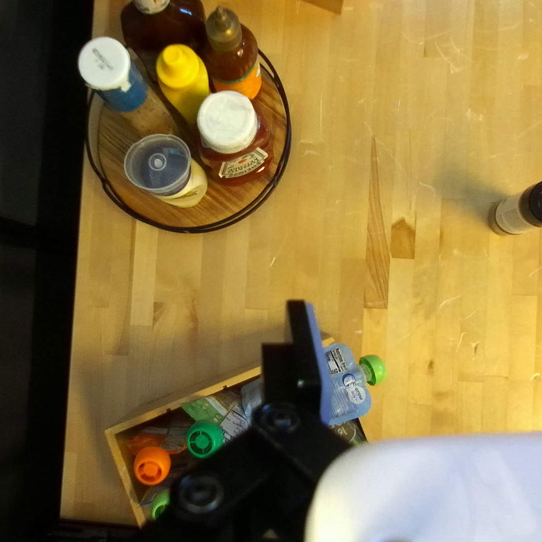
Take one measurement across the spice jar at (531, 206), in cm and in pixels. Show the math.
True size ≈ 3.9 cm
Opposite edges: (525, 188), (538, 227)
Apparent size = √((538 − 525)² + (227 − 188)²) = 41 px
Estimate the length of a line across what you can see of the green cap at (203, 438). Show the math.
True size ≈ 3.5 cm
Opposite edges: (190, 451), (217, 425)
Apparent size = √((217 − 190)² + (451 − 425)²) = 37 px
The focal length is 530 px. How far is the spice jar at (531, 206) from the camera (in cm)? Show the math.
Depth = focal length × true size ÷ apparent size = 530 × 3.9 ÷ 41 = 50.4 cm
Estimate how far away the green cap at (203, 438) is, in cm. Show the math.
Depth = focal length × true size ÷ apparent size = 530 × 3.5 ÷ 37 = 50.1 cm
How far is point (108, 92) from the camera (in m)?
0.445
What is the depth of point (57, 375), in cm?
91.2
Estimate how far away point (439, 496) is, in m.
0.072
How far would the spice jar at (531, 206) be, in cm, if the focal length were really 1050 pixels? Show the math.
Depth = focal length × true size ÷ apparent size = 1050 × 3.9 ÷ 41 = 99.9 cm
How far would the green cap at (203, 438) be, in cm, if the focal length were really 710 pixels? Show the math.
Depth = focal length × true size ÷ apparent size = 710 × 3.5 ÷ 37 = 67.2 cm
